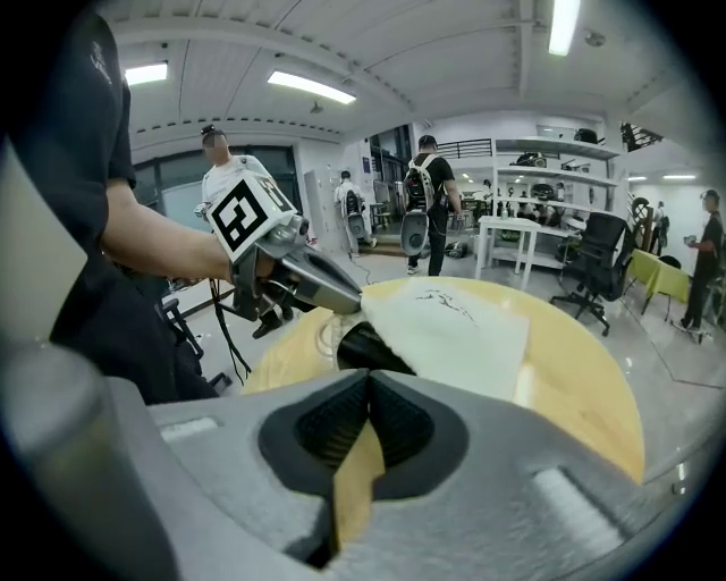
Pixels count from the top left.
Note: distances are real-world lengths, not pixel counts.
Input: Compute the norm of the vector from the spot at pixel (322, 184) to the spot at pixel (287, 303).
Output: about 365.1 cm
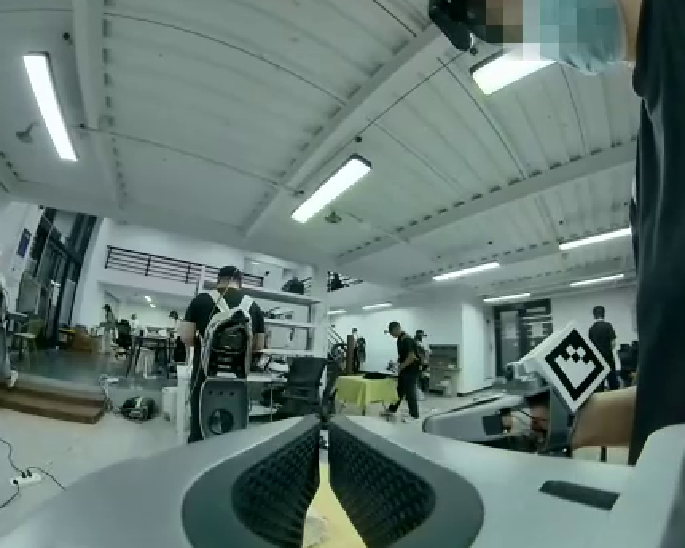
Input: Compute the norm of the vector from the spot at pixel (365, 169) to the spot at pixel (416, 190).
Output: about 111.6 cm
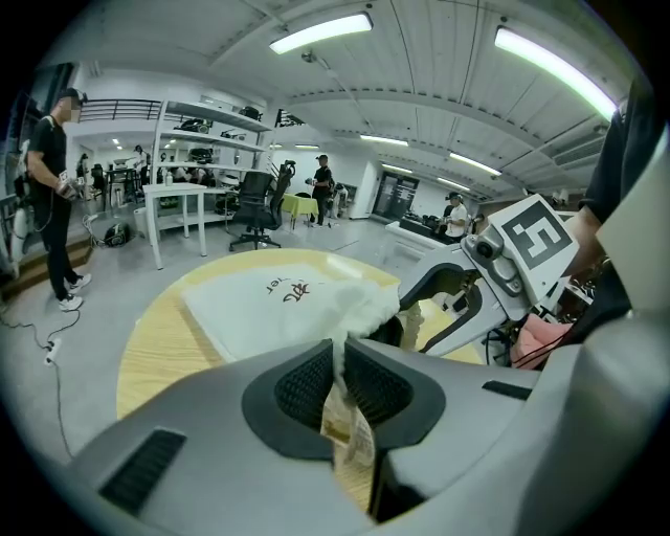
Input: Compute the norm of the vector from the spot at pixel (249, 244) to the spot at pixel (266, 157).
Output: about 224.5 cm
